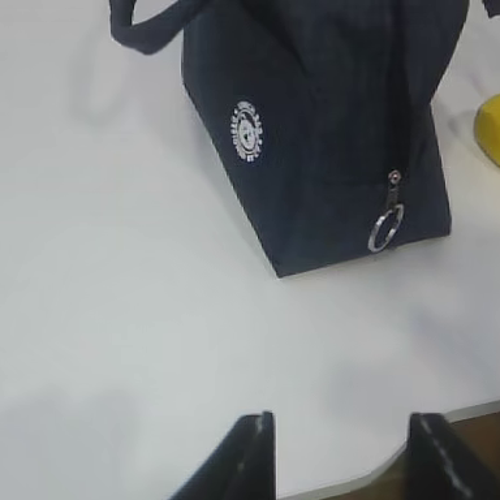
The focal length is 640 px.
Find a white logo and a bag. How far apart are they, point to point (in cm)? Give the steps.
White logo: at (246, 129), depth ≈ 36.4 cm
Bag: at (310, 91), depth ≈ 30.5 cm
Gap across the image ≈ 3.8 cm
Depth gap = 36.4 - 30.5 = 5.9 cm
Distance = √(gap across the image² + depth gap²) = √(3.8² + 5.9²) = 7.0 cm
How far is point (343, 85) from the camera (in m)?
0.303
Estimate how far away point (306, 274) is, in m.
0.384
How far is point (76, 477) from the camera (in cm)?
31.0
